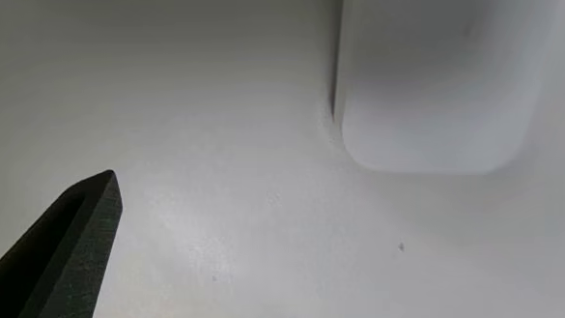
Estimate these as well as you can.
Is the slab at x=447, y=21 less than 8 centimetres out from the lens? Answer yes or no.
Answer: no
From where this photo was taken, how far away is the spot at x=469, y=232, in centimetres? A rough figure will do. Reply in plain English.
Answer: Approximately 24 centimetres.
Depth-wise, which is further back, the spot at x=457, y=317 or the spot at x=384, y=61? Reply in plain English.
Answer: My answer is the spot at x=457, y=317.
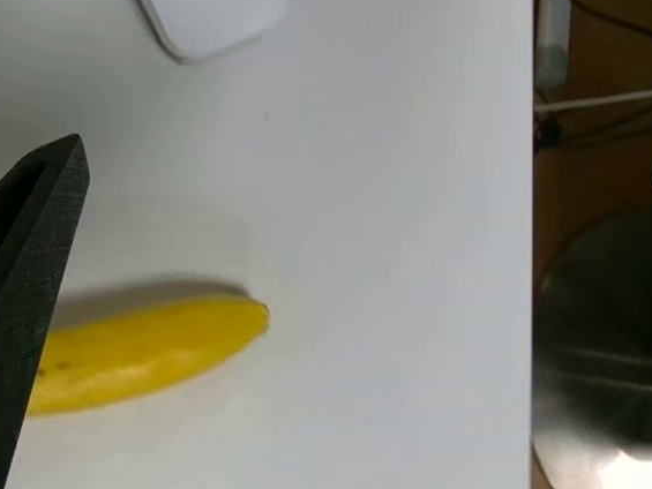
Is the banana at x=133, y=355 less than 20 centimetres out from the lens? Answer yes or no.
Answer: no
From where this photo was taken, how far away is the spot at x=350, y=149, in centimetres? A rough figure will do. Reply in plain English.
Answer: Approximately 37 centimetres.
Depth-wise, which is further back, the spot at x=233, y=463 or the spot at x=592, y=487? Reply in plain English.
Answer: My answer is the spot at x=592, y=487.
